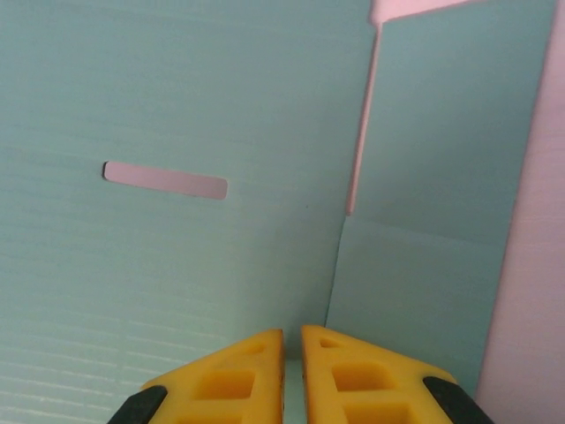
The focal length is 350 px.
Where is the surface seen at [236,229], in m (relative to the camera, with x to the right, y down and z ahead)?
(-0.014, 0.005, 0.099)

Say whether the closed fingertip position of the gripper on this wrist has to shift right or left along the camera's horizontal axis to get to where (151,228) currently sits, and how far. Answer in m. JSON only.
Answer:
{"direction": "left", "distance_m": 0.040}

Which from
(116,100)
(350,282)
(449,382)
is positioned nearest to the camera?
(449,382)

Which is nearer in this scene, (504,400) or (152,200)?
(504,400)

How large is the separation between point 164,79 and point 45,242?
62 mm

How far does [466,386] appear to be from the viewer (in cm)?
7.1

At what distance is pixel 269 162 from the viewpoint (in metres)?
0.099

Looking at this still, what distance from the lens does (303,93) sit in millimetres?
101

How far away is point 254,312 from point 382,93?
68 millimetres

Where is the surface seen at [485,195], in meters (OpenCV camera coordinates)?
(0.041, -0.003, 0.070)

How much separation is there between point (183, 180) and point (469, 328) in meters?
0.081

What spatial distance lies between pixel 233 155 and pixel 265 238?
0.088ft

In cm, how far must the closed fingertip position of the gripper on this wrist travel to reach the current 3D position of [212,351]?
2.3

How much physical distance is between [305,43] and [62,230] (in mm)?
91

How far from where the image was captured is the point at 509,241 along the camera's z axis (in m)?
0.068

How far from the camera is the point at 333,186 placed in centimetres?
9.2

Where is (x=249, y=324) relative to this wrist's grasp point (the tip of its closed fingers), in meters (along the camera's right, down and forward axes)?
(-0.011, -0.003, 0.005)

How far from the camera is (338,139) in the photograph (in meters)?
0.093

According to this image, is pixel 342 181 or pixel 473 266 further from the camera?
pixel 342 181

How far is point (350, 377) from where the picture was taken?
7.2 cm

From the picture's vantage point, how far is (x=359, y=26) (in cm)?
9.3

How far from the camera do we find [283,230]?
0.315ft

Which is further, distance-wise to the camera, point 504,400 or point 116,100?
point 116,100

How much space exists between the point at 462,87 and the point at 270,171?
51 millimetres

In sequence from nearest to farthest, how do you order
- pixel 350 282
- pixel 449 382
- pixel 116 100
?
pixel 449 382, pixel 350 282, pixel 116 100

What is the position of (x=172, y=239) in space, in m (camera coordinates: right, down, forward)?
(-0.032, 0.008, 0.100)
